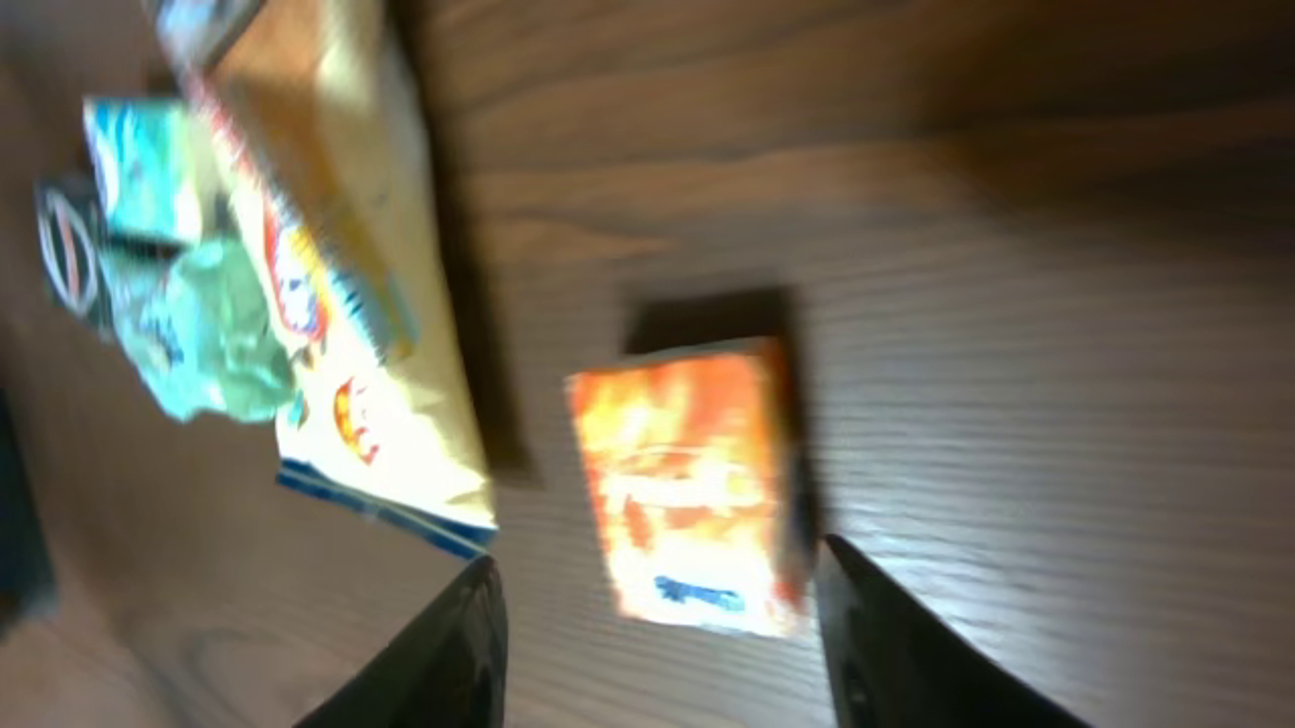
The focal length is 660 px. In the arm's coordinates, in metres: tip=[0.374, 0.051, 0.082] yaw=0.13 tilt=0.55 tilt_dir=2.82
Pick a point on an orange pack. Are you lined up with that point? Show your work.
Orange pack: at (676, 415)
Going straight down, the gripper lands at: (784, 459)
Gap right in the image ≈ -0.023 m
Gap up in the image ≈ 0.011 m
Image right, in the arm's axes = (cos(yaw), sin(yaw)) = (cos(0.13), sin(0.13)) = (0.992, 0.130)
Image up, in the arm's axes = (-sin(yaw), cos(yaw)) = (-0.130, 0.992)
Move = gap right * image right + gap up * image up = -0.023 * (0.992, 0.130) + 0.011 * (-0.130, 0.992) = (-0.024, 0.008) m
Goal = tip + move = (0.374, 0.051) + (-0.024, 0.008) = (0.350, 0.059) m
Length of the move = sqrt((-0.024)^2 + 0.008^2) = 0.025 m
Lined up (within 0.02 m)? 0.025 >= 0.02, so no
